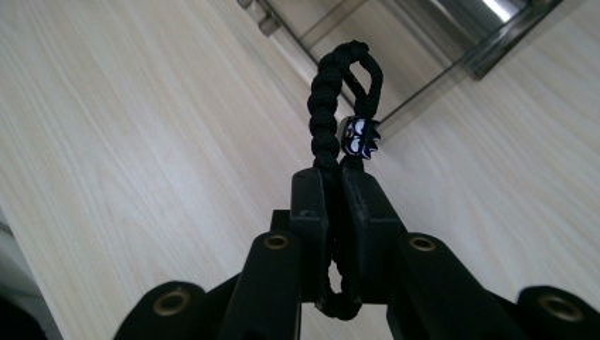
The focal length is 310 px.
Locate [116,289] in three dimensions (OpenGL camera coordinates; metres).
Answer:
(-0.118, -0.077, -0.197)

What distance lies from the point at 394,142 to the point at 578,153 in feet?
0.388

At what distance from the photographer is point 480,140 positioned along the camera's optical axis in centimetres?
20.4

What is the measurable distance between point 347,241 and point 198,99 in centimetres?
17.6

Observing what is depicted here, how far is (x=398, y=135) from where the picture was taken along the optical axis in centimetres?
20.8

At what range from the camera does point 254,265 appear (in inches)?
2.41

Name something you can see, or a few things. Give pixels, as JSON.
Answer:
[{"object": "small black-and-white bead", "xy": [357, 138]}]

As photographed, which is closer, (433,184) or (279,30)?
(433,184)

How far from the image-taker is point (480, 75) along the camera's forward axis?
8.21 inches

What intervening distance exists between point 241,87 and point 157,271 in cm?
13.6

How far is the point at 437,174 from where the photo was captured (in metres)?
0.201

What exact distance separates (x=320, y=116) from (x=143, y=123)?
17.4cm

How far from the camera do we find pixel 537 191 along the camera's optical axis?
7.71 inches

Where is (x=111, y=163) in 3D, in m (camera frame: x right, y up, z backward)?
(-0.132, 0.004, -0.214)

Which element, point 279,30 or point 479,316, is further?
point 279,30

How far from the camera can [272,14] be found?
0.620ft

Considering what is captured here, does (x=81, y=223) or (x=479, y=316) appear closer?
(x=479, y=316)

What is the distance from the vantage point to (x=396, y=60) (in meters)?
0.216
